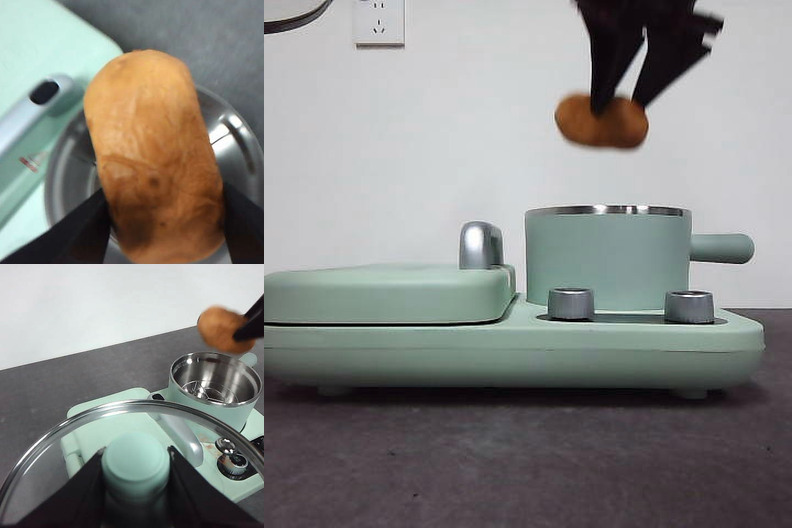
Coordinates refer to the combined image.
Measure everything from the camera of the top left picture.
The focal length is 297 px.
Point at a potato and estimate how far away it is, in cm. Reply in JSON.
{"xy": [153, 156], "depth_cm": 10.8}
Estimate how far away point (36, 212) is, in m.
0.27
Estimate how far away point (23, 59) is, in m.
0.28
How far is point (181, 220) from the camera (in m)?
0.11
